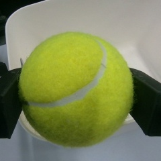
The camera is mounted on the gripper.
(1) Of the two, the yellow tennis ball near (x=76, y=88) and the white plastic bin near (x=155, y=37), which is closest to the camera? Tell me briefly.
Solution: The yellow tennis ball sits closer.
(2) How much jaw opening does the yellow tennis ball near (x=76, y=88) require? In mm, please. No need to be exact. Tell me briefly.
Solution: About 64 millimetres across.
